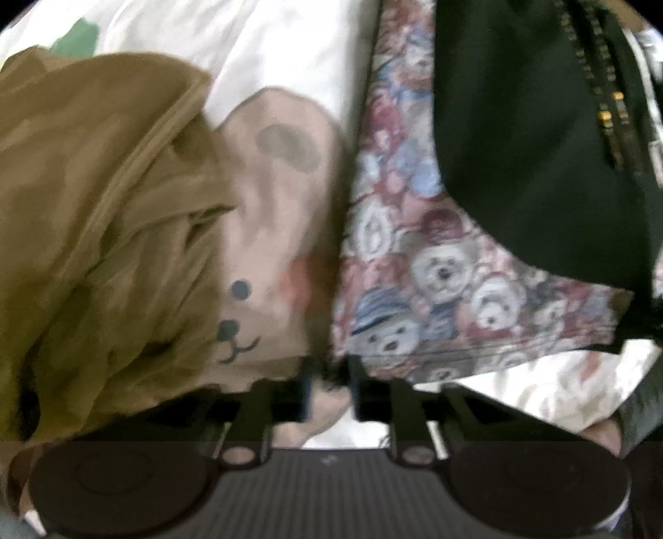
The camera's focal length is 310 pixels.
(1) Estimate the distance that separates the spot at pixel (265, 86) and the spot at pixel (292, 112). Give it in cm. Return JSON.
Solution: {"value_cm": 2.5}
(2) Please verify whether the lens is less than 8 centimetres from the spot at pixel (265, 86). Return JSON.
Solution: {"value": false}
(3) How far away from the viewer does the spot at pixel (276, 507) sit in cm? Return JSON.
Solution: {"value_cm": 4.5}
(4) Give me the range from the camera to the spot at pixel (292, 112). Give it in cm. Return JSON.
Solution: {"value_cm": 15.4}
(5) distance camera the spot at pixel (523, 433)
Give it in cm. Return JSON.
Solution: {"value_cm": 6.1}
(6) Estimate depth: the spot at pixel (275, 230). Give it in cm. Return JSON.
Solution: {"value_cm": 16.0}
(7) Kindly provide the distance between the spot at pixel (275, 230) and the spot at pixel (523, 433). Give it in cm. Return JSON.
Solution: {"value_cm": 14.4}
